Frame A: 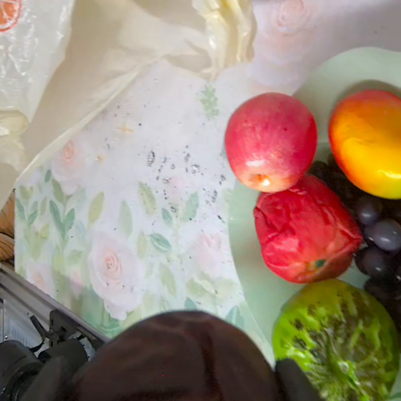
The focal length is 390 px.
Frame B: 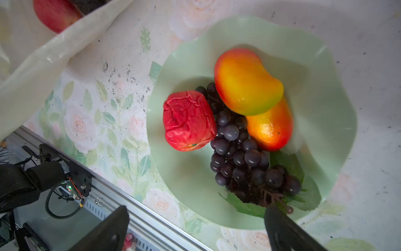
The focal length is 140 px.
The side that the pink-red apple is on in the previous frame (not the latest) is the right.
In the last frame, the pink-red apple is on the left.
